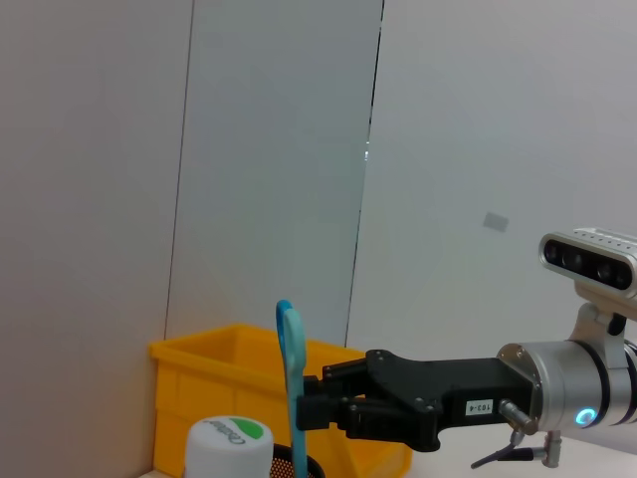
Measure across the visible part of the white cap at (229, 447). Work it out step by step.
True span ≈ 3.0 cm
Endpoints: (187, 447), (273, 447)
Span in pixels = 273 - 187 = 86 px
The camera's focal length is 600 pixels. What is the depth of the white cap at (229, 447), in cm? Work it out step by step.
Distance from the camera = focal length · true span / span in pixels = 600 · 3.0 / 86 = 20.9 cm
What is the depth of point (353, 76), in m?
0.833
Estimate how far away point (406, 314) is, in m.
0.878
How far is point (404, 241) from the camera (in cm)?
87.6
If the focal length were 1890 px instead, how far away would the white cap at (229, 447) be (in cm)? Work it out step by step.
Distance from the camera = focal length · true span / span in pixels = 1890 · 3.0 / 86 = 65.9 cm
